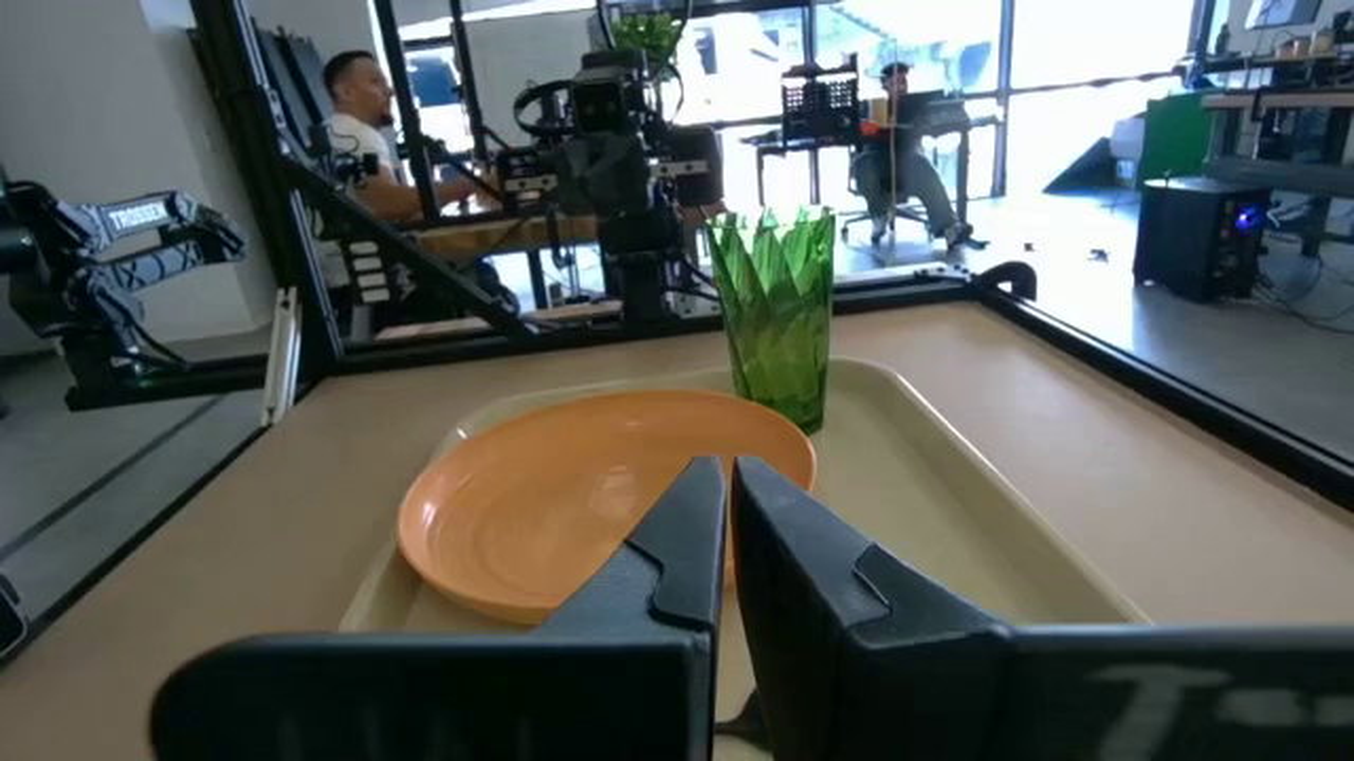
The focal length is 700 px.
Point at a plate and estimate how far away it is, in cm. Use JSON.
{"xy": [523, 508], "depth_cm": 45.2}
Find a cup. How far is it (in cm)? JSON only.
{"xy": [769, 252], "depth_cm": 46.1}
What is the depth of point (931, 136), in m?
4.372
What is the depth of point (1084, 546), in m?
0.362
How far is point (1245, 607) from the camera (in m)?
0.309
